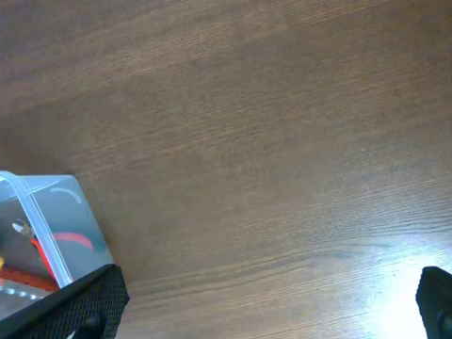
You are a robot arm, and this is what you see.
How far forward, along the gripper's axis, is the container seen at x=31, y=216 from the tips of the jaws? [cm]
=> ~15.4 centimetres
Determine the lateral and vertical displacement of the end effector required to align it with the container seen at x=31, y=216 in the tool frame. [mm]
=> left by 212 millimetres, down by 79 millimetres
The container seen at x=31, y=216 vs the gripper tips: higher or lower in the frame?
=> higher
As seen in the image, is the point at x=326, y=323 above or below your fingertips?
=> below
